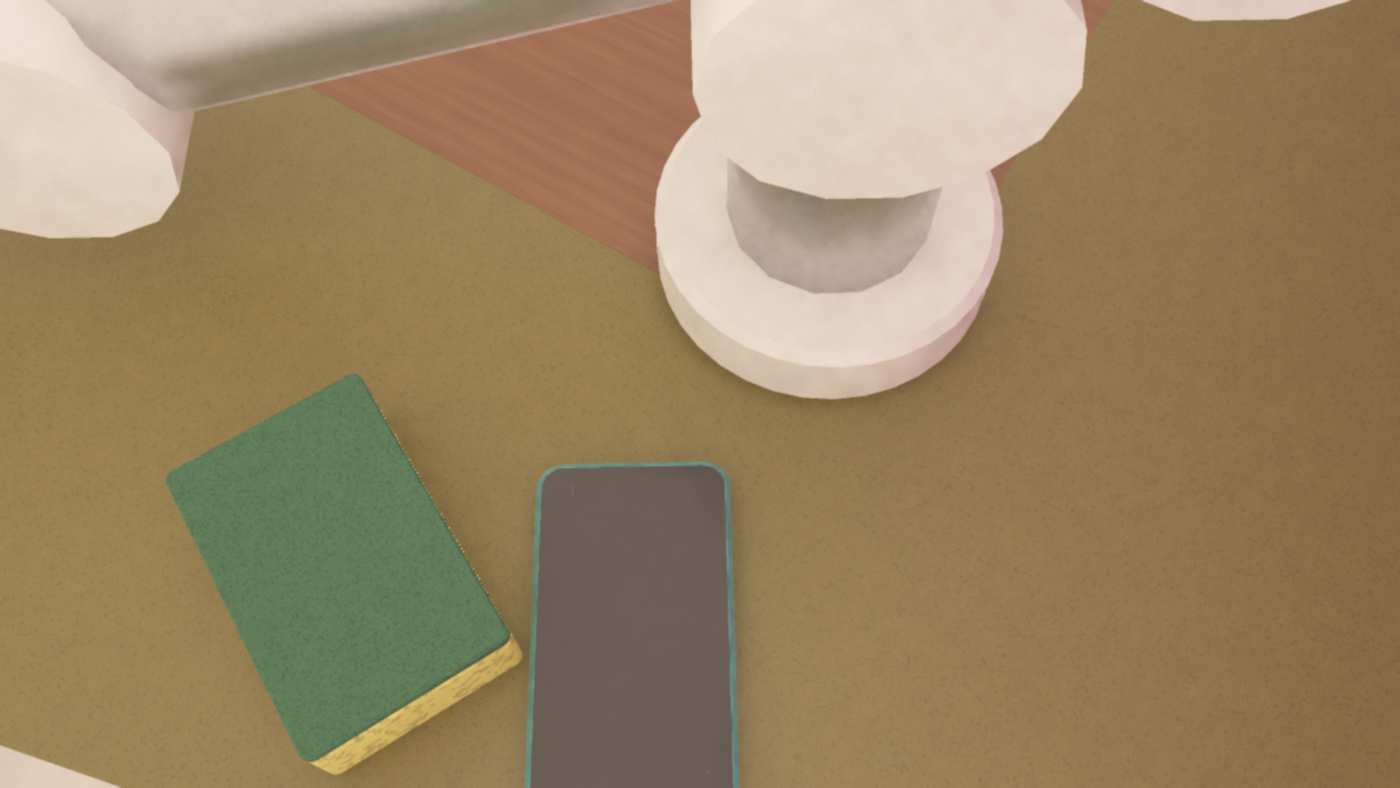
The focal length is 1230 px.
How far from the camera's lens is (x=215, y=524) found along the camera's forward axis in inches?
16.15

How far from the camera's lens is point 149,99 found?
1.267 ft

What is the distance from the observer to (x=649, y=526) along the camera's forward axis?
0.436 meters

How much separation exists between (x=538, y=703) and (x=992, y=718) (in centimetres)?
15.2

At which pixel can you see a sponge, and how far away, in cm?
[341, 575], 40.2 cm

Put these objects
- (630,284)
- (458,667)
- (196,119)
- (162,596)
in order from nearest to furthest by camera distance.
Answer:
1. (458,667)
2. (162,596)
3. (630,284)
4. (196,119)

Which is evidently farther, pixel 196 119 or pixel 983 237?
pixel 196 119

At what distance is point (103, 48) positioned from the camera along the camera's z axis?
0.368 meters

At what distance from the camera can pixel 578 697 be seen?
0.411 meters

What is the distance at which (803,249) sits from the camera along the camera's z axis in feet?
1.380

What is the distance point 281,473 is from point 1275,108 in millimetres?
424

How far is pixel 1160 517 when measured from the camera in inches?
17.48

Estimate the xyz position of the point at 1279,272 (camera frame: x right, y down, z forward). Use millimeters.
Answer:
(229, -48, 486)

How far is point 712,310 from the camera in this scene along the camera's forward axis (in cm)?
44.2

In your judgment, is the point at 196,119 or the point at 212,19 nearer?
the point at 212,19

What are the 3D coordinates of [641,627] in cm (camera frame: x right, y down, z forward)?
(-2.0, 8.0, 42.1)

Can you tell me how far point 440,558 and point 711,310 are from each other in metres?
0.128

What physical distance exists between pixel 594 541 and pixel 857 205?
148mm
